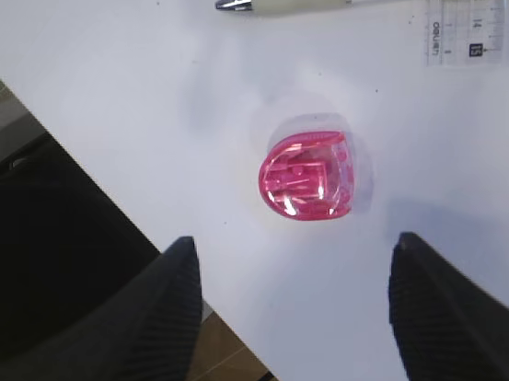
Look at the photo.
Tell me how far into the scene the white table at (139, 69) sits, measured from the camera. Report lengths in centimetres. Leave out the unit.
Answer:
21
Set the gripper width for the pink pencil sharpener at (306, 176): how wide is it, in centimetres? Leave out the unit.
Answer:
4
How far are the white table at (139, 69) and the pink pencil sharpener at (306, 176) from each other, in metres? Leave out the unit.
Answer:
0.09
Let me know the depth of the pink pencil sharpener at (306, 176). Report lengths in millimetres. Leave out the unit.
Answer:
191
